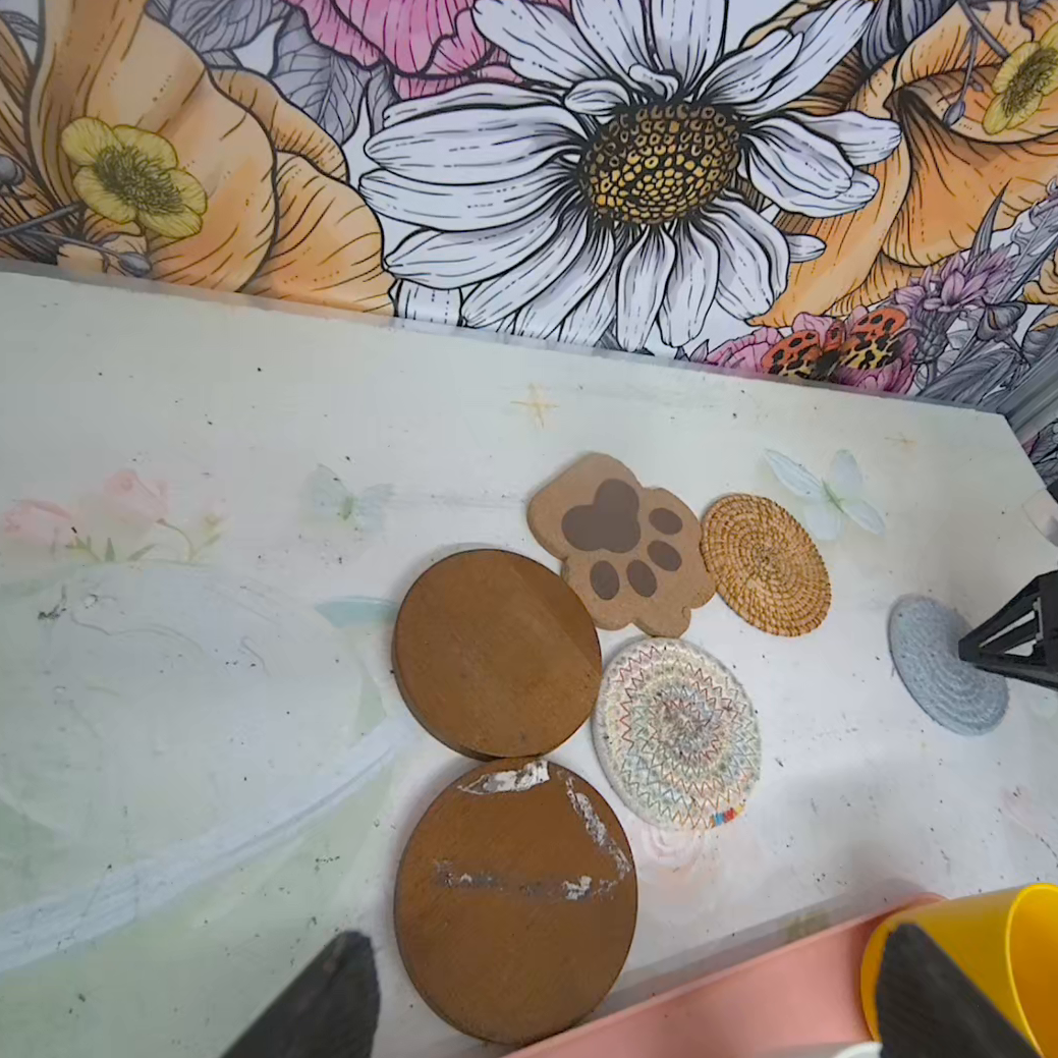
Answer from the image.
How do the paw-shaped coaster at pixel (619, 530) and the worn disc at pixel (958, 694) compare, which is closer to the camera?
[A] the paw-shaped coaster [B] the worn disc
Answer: A
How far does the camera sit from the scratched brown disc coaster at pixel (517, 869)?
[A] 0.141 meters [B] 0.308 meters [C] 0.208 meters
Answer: B
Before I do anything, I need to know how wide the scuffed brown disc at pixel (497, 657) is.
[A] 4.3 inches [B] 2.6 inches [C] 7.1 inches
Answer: A
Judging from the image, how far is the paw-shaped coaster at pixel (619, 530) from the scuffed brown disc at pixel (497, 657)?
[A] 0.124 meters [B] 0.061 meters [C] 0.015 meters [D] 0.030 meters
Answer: A
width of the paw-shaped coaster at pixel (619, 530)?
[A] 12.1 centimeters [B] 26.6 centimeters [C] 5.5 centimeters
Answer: A
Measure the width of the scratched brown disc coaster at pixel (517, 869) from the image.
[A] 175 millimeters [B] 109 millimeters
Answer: B
